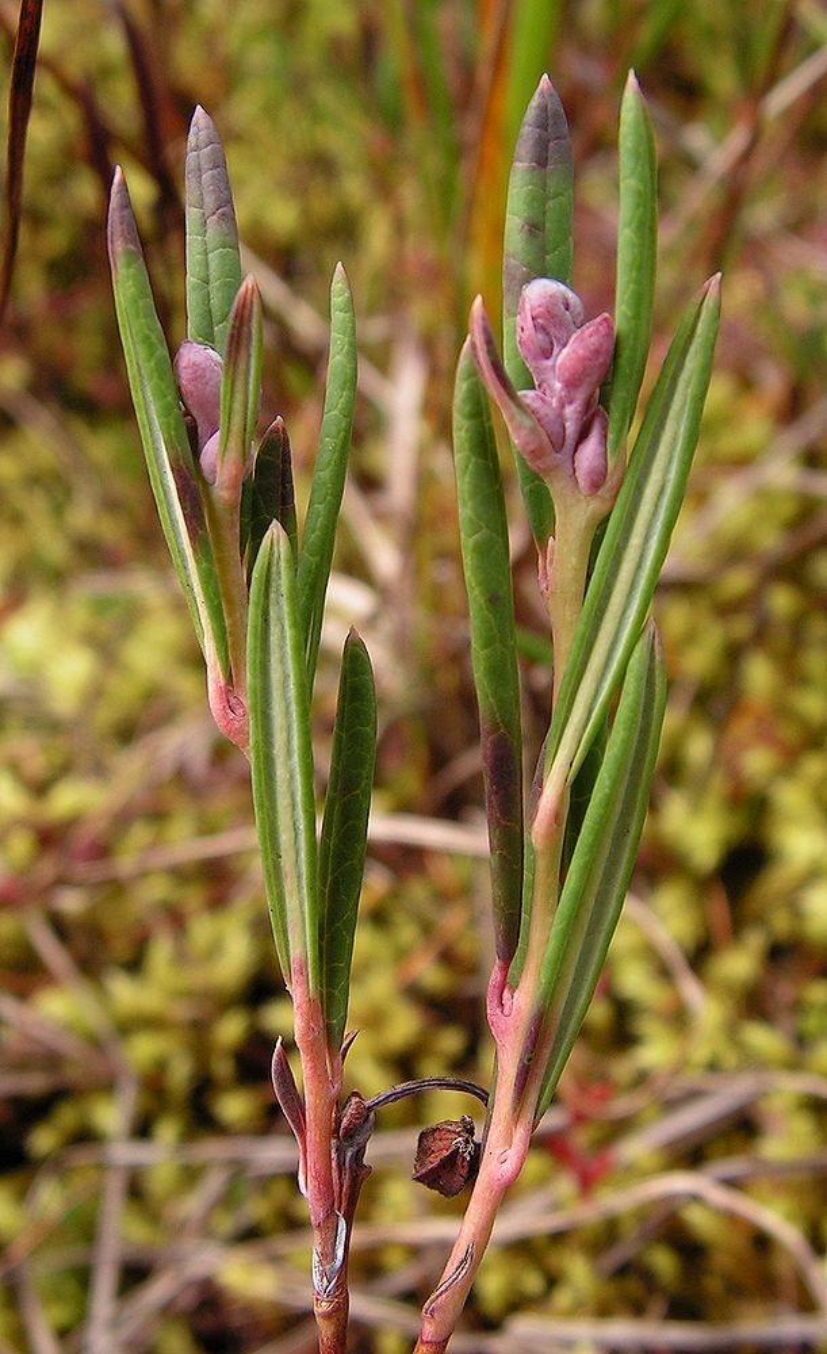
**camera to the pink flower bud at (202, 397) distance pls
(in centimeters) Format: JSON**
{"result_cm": 9.3}

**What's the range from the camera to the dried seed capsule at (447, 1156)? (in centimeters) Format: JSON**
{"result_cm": 9.8}

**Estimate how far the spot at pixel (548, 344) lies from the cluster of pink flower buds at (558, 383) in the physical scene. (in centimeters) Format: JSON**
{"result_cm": 0.2}

